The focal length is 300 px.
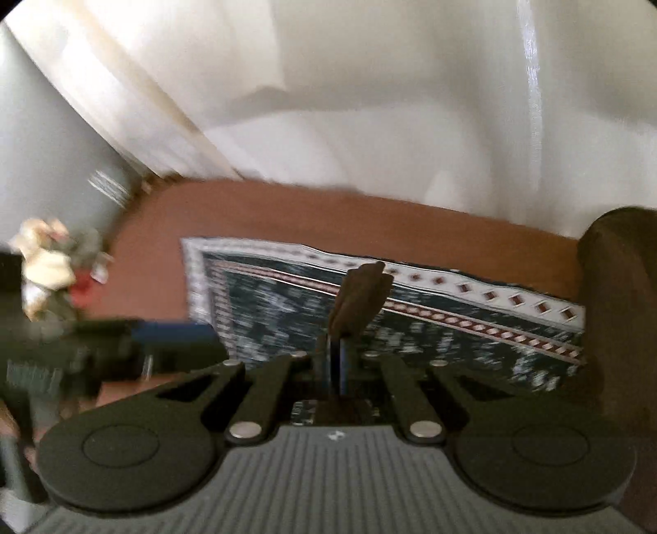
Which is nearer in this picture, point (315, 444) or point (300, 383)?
point (315, 444)

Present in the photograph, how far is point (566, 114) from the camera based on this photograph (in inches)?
6.21

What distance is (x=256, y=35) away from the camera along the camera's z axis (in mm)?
235

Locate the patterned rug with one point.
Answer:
(452, 329)

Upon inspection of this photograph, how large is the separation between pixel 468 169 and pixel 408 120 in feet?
0.24

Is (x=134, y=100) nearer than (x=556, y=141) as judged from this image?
No

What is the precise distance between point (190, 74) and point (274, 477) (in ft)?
1.49

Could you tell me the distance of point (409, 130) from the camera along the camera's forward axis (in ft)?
0.87

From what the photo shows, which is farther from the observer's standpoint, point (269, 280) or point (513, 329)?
point (269, 280)

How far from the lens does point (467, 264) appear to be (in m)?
0.24

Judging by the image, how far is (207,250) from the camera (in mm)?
399

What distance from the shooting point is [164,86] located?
363mm

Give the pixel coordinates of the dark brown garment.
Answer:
(361,296)

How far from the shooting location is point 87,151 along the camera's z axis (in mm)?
620

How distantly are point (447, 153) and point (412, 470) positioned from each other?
0.926 ft

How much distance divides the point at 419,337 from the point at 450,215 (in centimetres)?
13.5

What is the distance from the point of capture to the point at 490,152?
233mm

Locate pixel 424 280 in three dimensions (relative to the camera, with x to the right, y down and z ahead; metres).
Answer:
(0.080, 0.005, 0.244)

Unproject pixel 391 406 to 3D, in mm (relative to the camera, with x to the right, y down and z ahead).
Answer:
(15, 31, 67)
